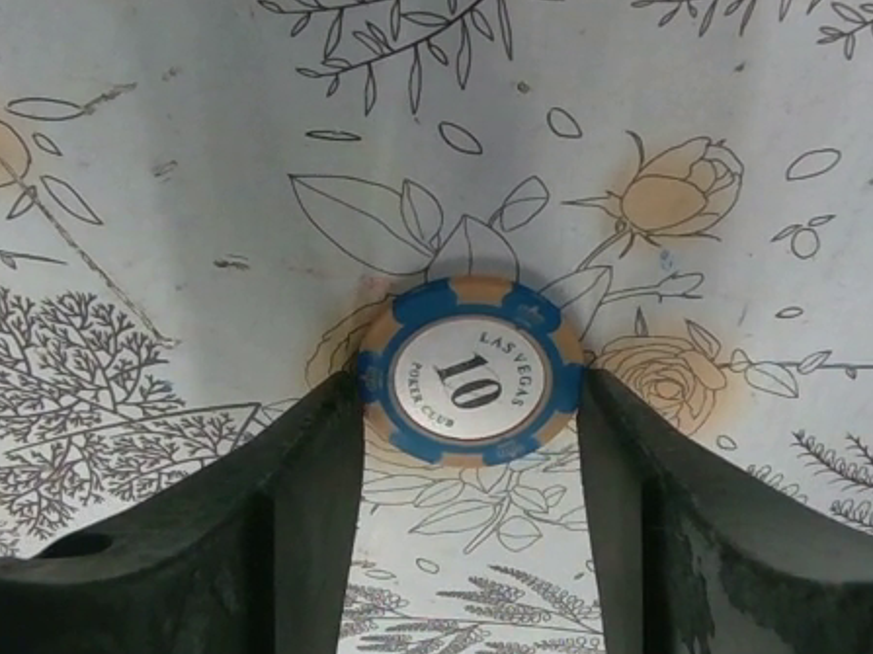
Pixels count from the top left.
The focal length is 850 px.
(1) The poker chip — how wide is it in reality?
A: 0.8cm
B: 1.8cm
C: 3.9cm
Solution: C: 3.9cm
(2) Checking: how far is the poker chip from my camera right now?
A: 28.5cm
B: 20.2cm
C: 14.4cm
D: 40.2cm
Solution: C: 14.4cm
